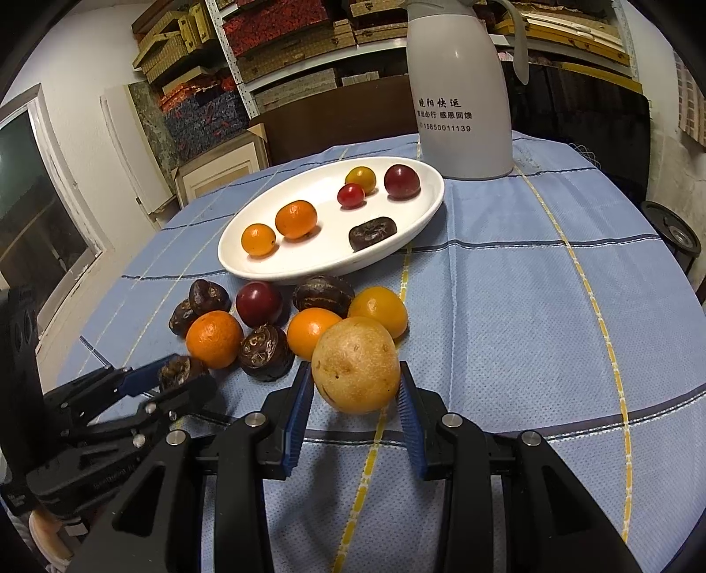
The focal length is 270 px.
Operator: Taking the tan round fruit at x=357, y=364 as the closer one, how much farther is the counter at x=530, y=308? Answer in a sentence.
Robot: Along the optical axis, the counter at x=530, y=308 lies beyond the tan round fruit at x=357, y=364 by 0.061 meters.
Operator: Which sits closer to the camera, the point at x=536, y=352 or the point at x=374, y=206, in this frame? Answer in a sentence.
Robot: Out of the point at x=536, y=352 and the point at x=374, y=206, closest to the camera is the point at x=536, y=352.
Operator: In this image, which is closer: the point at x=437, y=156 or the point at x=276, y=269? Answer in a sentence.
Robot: Depth-wise, of the point at x=437, y=156 and the point at x=276, y=269, the nearer is the point at x=276, y=269.
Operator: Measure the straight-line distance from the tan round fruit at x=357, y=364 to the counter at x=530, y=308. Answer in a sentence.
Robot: As the crow flies, the tan round fruit at x=357, y=364 to the counter at x=530, y=308 is 0.137 meters.
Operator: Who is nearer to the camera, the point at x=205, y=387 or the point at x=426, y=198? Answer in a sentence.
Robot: The nearer to the camera, of the point at x=205, y=387 and the point at x=426, y=198, is the point at x=205, y=387.
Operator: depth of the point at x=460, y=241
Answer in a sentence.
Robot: The distance from the camera to the point at x=460, y=241 is 0.227 meters.
